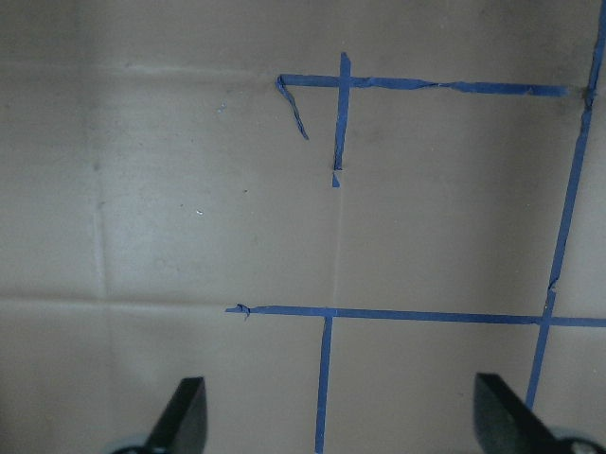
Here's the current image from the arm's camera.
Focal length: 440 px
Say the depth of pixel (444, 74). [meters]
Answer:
about 0.423 meters
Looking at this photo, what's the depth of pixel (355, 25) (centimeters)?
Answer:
about 41.2 centimeters
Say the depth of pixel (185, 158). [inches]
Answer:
about 17.5 inches
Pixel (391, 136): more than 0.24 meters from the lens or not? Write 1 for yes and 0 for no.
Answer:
1
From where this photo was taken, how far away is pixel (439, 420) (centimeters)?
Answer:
about 52.2 centimeters
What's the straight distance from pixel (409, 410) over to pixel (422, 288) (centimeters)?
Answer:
about 15.5 centimeters
